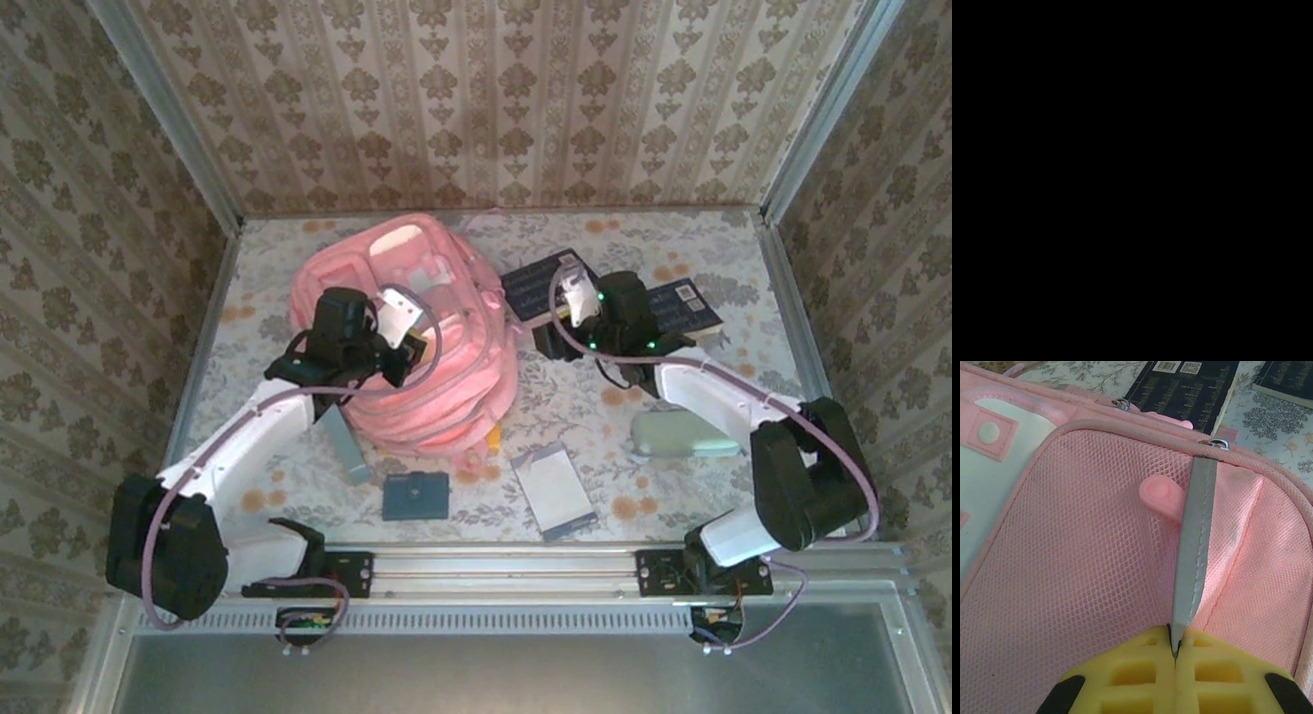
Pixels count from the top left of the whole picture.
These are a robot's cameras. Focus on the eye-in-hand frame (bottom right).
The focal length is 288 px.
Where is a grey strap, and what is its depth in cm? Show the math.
Location: (1195, 545)
Opposite edges: (1178, 556), (1207, 559)
Apparent span = sqrt((1207 - 1178)^2 + (559 - 556)^2) = 29 px
True span ≈ 1.0 cm
Distance from the camera = focal length * true span / apparent span = 288 * 1.0 / 29 = 9.9 cm
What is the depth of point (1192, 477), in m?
0.12
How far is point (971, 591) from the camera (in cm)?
12.9
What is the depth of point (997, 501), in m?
0.15
